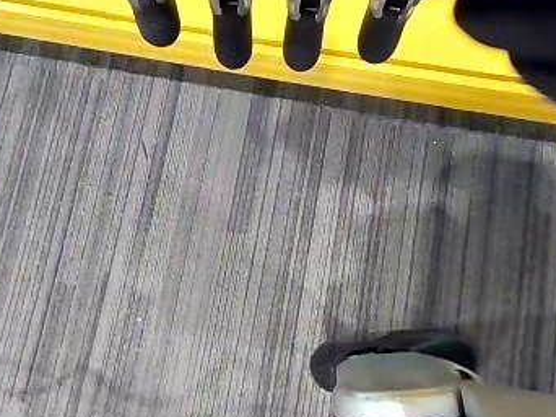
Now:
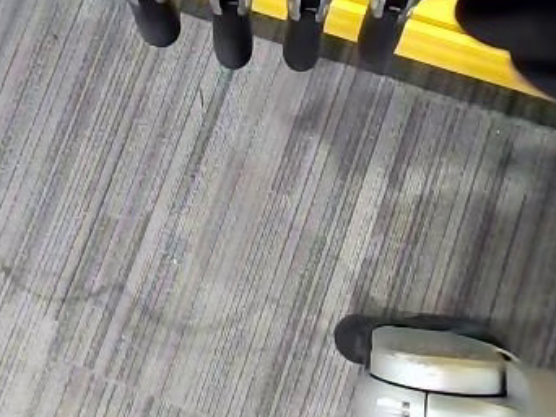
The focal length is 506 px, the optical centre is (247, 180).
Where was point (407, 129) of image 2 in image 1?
[349, 152]
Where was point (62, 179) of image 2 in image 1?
[12, 253]
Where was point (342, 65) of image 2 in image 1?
[278, 100]
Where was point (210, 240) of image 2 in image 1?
[172, 291]
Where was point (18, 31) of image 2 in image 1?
out of view
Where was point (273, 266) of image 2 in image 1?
[240, 307]
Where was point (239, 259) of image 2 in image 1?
[205, 306]
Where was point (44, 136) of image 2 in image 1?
out of view
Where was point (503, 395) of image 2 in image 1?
out of view
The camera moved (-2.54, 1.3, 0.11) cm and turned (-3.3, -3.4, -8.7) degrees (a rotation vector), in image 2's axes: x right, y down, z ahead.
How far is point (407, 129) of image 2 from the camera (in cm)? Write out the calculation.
Match in image 1: (349, 152)
Lens distortion: small
With the camera's turn undone = (349, 152) rotated by (3.3, 3.4, 8.7) degrees = (386, 141)
Shift in x = 386 - 407 = -21 px
Pixels from centre = 386 - 247 = 139 px
Depth = (focal length × move right - pixels from centre × move ahead) / shift = (506 × (-2.54) - 139 × 0.11) / (-21) = (-1285.24 - 15.29) / (-21) = -1300.53 / (-21) = 61.9 cm
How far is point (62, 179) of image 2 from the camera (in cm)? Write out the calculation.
Match in image 1: (12, 253)
Lens distortion: small
With the camera's turn undone = (12, 253) rotated by (3.3, 3.4, 8.7) degrees = (43, 189)
Shift in x = 43 - 62 = -19 px
Pixels from centre = 43 - 247 = -204 px
Depth = (focal length × move right - pixels from centre × move ahead) / shift = (506 × (-2.54) - (-204) × 0.11) / (-19) = (-1285.24 - (-22.44)) / (-19) = -1262.8 / (-19) = 66.5 cm
